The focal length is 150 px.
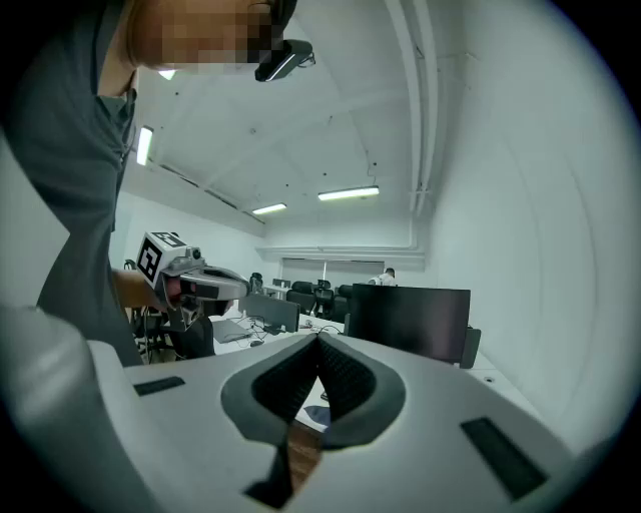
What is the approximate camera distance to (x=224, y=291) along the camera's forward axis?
0.630 ft

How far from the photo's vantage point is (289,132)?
191.7 cm

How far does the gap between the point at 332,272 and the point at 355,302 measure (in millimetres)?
3655

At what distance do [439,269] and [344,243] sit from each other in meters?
2.273

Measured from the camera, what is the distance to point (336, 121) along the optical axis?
1785 millimetres

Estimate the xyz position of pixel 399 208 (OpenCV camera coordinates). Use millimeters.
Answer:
(1935, -1224, 3371)

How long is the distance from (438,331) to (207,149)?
420.9cm

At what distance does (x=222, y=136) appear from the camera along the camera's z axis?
201.6 cm

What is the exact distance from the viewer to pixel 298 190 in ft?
11.940

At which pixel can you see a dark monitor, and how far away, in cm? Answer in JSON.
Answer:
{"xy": [411, 321], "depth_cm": 66.5}

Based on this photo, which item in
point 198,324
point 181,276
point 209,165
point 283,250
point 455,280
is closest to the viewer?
point 181,276

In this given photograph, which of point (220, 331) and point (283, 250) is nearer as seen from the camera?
point (220, 331)

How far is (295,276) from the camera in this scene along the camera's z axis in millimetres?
4988

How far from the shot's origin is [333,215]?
4.173 m

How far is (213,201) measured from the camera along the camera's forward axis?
3.822 metres

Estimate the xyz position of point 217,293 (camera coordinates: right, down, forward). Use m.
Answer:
(-0.145, 0.049, 0.187)

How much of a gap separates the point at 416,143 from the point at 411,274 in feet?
9.505

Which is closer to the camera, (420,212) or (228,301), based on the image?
(228,301)
